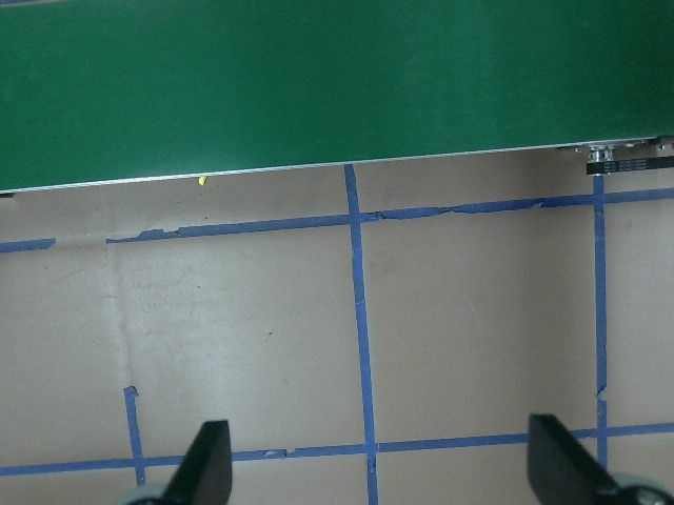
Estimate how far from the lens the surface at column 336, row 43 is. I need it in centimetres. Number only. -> 39
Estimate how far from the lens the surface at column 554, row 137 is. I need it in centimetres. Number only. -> 39
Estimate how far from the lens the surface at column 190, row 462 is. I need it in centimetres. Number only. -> 12
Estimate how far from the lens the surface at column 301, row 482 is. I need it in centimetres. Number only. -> 52
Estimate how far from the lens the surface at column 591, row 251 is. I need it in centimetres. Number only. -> 48
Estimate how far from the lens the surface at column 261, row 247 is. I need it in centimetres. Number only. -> 49
